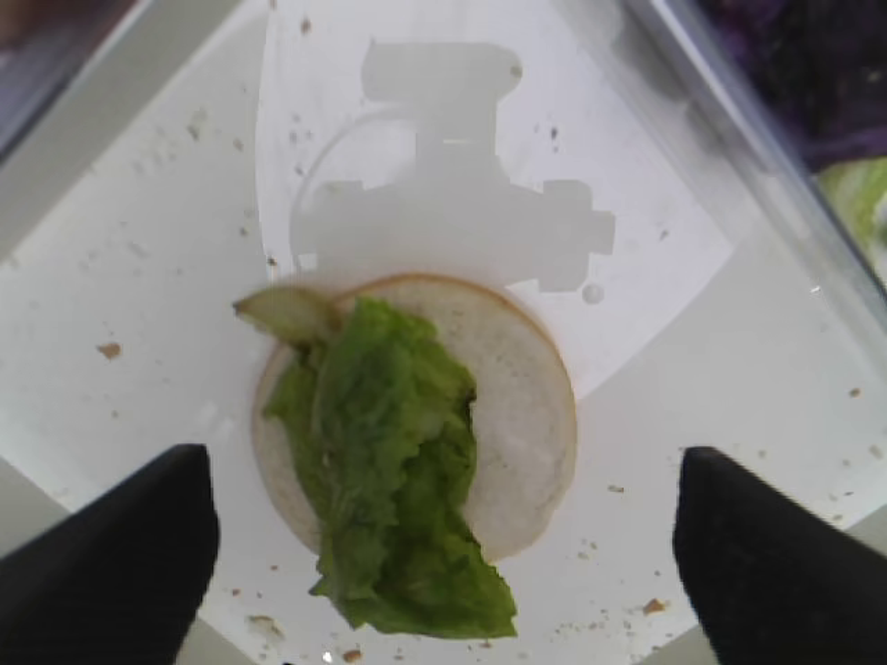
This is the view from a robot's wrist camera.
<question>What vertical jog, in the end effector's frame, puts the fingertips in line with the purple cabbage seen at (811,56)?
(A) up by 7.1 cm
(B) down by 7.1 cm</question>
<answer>(A)</answer>
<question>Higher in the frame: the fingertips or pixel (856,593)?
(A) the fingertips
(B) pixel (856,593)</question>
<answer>(A)</answer>
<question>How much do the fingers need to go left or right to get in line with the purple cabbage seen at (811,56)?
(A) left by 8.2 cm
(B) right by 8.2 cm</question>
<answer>(B)</answer>
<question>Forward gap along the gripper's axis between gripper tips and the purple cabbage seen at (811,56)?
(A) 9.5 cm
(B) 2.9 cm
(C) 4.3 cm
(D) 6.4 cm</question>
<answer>(D)</answer>
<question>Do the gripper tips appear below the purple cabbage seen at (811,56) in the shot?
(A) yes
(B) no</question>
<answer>(A)</answer>
